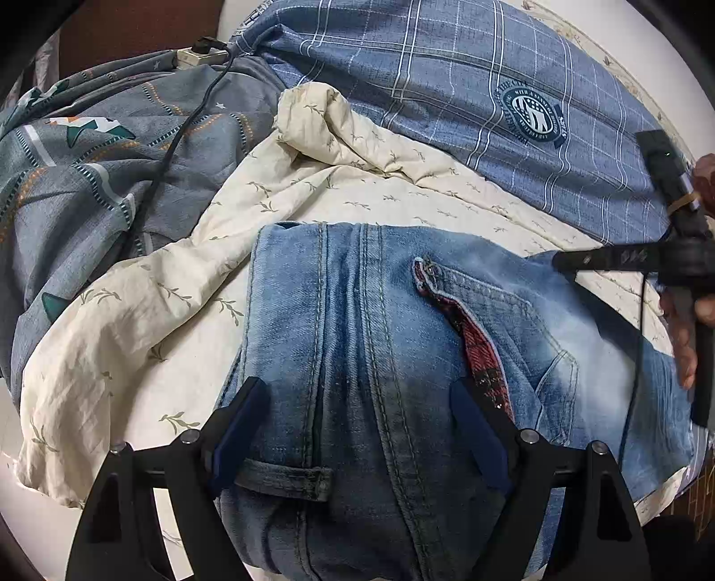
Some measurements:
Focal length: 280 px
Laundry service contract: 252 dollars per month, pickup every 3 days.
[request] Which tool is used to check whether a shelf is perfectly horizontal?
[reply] A spirit level.
[request] How far away does the blue plaid pillow seen at (468, 90) sit from the point where this was shot? No need to be exact. Reply in plain English.
[reply] Its depth is about 0.31 m.
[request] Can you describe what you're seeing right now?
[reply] I see a piece of blue denim clothing lying on a cream leaf-print sheet, with blue plaid and grey patterned fabric behind it and another black gripper held by a hand on the right.
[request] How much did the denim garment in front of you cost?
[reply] I can't tell what it cost from a photo.
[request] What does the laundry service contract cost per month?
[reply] It costs 252 dollars per month.
